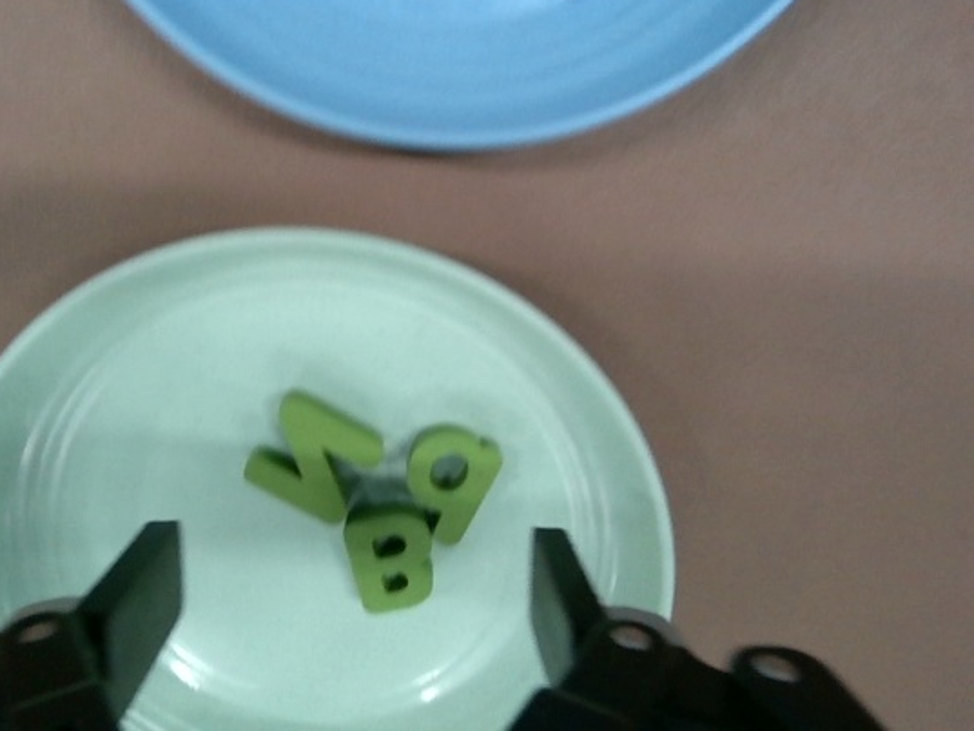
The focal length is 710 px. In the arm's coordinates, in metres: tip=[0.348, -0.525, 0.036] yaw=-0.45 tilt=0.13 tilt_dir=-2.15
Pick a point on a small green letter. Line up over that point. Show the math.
Small green letter: at (389, 539)
Spot straight below the gripper: (365, 503)
Gap right in the picture ≈ 0.007 m
Gap up in the picture ≈ -0.011 m
Picture right, in the arm's axes = (cos(yaw), sin(yaw)) = (cos(-0.45), sin(-0.45)) = (0.900, -0.435)
Picture up, in the arm's axes = (-sin(yaw), cos(yaw)) = (0.435, 0.900)
Move = gap right × picture right + gap up × picture up = 0.007 × (0.900, -0.435) + (-0.011) × (0.435, 0.900) = (0.002, -0.013) m
Goal = tip + move = (0.348, -0.525) + (0.002, -0.013) = (0.350, -0.538) m
Length of the move = √(0.002² + (-0.013)²) = 0.013 m
Already lined up (within 0.02 m)? 0.013 < 0.02, so yes
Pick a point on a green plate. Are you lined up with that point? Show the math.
Green plate: at (124, 414)
Spot straight below the gripper: (365, 503)
Gap right in the picture ≈ -0.066 m
Gap up in the picture ≈ 0.026 m
Picture right, in the arm's axes = (cos(yaw), sin(yaw)) = (cos(-0.45), sin(-0.45)) = (0.900, -0.435)
Picture up, in the arm's axes = (-sin(yaw), cos(yaw)) = (0.435, 0.900)
Move = gap right × picture right + gap up × picture up = -0.066 × (0.900, -0.435) + 0.026 × (0.435, 0.900) = (-0.048, 0.052) m
Goal = tip + move = (0.348, -0.525) + (-0.048, 0.052) = (0.300, -0.473) m
Length of the move = √((-0.048)² + 0.052²) = 0.071 m
Lined up (within 0.02 m)? 0.071 ≥ 0.02, so no
